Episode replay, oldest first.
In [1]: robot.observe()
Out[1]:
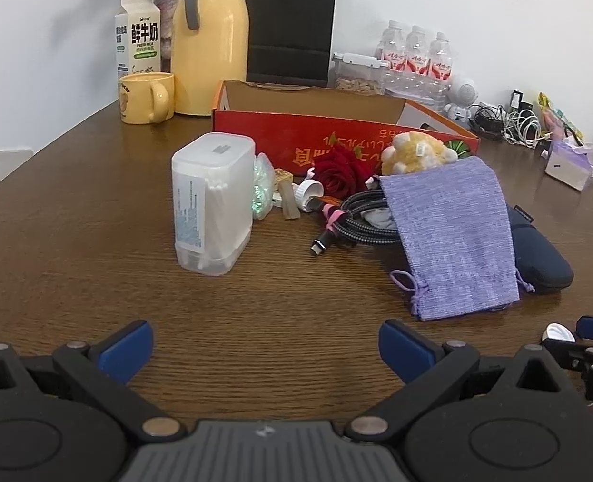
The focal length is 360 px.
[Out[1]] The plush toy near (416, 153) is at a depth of 30.4 centimetres.
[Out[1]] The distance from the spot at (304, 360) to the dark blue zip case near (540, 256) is 23.5 centimetres.
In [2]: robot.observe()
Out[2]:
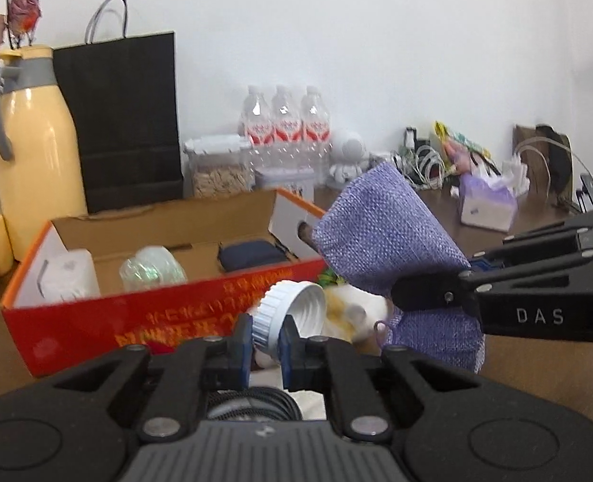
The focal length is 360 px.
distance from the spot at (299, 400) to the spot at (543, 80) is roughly 145.2 centimetres
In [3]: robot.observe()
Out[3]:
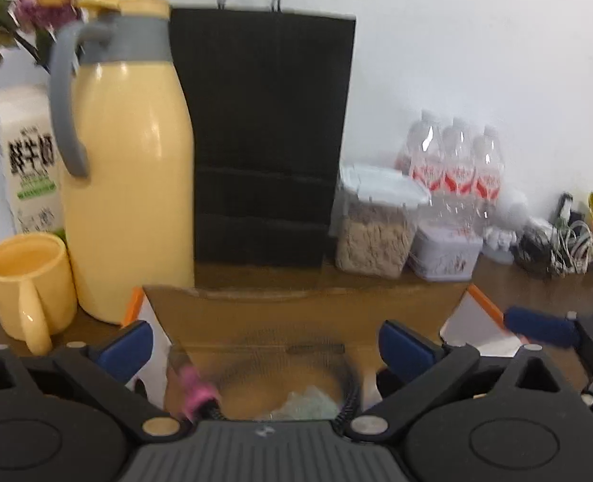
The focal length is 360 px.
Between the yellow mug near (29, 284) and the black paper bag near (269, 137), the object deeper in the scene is the black paper bag.
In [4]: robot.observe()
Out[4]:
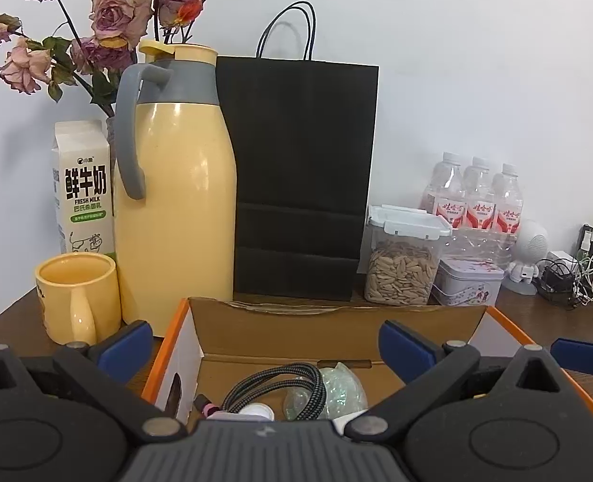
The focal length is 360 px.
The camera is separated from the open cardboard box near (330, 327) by 34.1 centimetres.
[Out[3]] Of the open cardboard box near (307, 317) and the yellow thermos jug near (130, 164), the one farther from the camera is the open cardboard box.
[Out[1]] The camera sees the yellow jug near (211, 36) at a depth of 50.7 centimetres.
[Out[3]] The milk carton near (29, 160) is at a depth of 31.9 centimetres.
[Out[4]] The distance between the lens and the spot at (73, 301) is 28.2 centimetres.
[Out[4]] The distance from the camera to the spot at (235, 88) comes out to 44.3 centimetres.
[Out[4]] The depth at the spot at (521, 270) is 58.9 centimetres.
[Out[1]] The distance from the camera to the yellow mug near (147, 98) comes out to 50.1 centimetres.
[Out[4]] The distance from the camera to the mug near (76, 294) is 29.0 centimetres.
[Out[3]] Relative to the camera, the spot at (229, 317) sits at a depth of 30.5 centimetres.
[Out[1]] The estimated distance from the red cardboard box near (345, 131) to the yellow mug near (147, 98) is 33.7 centimetres.
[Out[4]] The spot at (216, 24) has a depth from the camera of 49.6 centimetres.
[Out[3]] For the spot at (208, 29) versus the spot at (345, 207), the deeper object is the spot at (345, 207).
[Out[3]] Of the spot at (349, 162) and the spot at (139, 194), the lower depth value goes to the spot at (139, 194).
